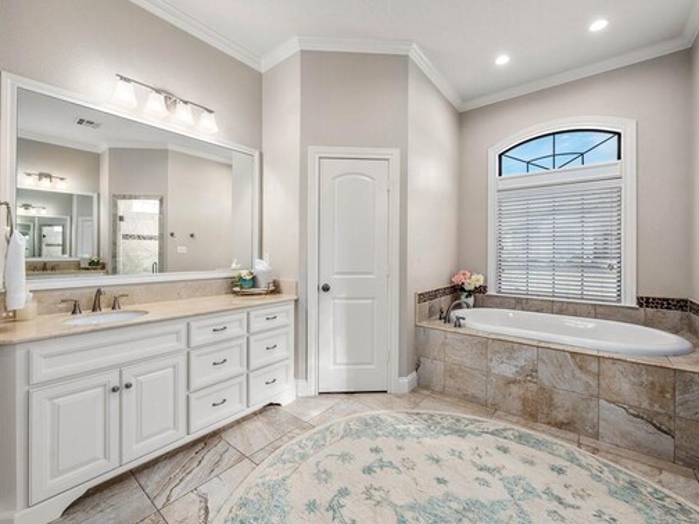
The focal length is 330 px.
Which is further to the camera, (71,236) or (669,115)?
(669,115)

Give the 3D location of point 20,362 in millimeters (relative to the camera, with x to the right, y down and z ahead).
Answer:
(-1409, 427, 1314)

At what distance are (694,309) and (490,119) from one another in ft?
8.10

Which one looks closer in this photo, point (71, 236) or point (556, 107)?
point (71, 236)

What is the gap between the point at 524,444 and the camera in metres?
2.21

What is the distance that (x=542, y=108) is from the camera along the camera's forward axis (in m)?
3.47

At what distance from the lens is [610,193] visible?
3228 millimetres

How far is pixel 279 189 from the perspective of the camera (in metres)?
2.85

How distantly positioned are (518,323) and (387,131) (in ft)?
7.89

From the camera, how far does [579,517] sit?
1617mm

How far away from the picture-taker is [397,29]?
8.49 ft

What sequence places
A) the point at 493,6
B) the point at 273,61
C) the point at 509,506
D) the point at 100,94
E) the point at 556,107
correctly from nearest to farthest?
the point at 509,506 < the point at 100,94 < the point at 493,6 < the point at 273,61 < the point at 556,107

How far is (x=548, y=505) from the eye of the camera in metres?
1.68

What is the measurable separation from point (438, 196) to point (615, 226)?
5.25 feet

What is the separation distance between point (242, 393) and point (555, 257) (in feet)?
10.7

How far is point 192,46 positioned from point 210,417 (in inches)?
108

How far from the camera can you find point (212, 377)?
2.09m

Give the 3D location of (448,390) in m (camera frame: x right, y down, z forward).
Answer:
(0.82, 1.08, 2.90)

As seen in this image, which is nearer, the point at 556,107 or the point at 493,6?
the point at 493,6

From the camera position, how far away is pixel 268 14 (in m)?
2.36

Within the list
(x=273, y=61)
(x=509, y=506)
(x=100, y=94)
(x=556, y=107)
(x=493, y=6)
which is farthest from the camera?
(x=556, y=107)

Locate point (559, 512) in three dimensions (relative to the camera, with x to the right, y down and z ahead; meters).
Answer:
(0.96, 1.16, 1.64)

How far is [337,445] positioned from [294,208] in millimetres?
1783
